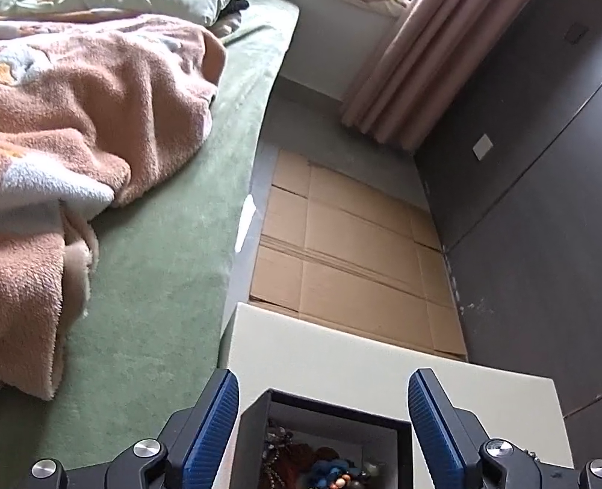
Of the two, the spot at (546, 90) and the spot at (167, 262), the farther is the spot at (546, 90).
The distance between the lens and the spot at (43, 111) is 24.1 centimetres.
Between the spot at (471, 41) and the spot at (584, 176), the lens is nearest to the spot at (584, 176).
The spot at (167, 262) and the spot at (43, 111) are 17.5 centimetres apart.
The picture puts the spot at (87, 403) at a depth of 19.4 centimetres.
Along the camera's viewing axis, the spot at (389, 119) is 154.5 centimetres out.
